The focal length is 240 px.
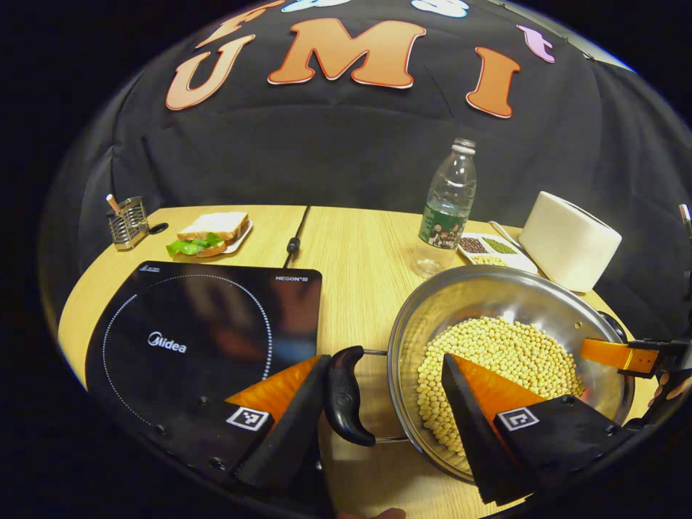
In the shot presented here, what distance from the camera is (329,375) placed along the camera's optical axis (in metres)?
0.121

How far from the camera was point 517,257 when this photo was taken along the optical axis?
330mm

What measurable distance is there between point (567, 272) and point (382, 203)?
0.455 m

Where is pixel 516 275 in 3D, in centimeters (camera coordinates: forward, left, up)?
(21.0, -19.2, -2.1)

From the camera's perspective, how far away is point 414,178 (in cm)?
51.6

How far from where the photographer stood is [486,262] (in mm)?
311

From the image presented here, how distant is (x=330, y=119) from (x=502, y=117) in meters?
0.428

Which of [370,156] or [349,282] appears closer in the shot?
[349,282]

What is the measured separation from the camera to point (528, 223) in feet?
1.172

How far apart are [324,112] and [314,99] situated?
43 mm

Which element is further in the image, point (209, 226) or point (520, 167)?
point (520, 167)

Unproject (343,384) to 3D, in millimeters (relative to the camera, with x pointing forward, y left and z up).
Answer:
(114, 4, -81)

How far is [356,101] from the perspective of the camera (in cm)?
38.8

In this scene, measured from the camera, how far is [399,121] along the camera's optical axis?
41.9 centimetres

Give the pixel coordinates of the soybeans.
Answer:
[499, 367]

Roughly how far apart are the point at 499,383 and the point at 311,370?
4.19 inches

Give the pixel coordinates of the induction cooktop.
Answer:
[202, 339]

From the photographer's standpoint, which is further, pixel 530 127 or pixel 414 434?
pixel 530 127

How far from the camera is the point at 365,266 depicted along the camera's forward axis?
33.2 cm
